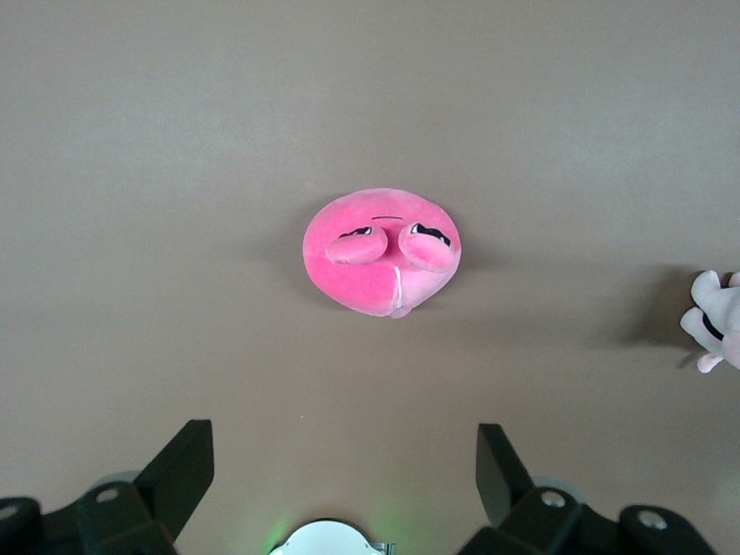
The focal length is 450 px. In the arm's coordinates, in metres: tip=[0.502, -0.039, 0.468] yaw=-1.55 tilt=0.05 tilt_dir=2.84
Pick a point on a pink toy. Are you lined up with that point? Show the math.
Pink toy: pixel (382, 248)
Spot straight below the gripper: (369, 298)
Error right in the image ≈ 0.015 m
Error up in the image ≈ 0.059 m
Image right, in the arm's axes = (cos(yaw), sin(yaw)) = (cos(-1.55), sin(-1.55)) = (0.021, -1.000)
Image up, in the arm's axes = (-sin(yaw), cos(yaw)) = (1.000, 0.021)
Move = error right × image right + error up × image up = 0.015 × (0.021, -1.000) + 0.059 × (1.000, 0.021) = (0.059, -0.014) m
New position = tip + move = (0.502, -0.039) + (0.059, -0.014) = (0.561, -0.053) m
Distance to move = √(0.059² + (-0.014)²) = 0.061 m
Lined up (within 0.02 m)? 0.061 ≥ 0.02, so no
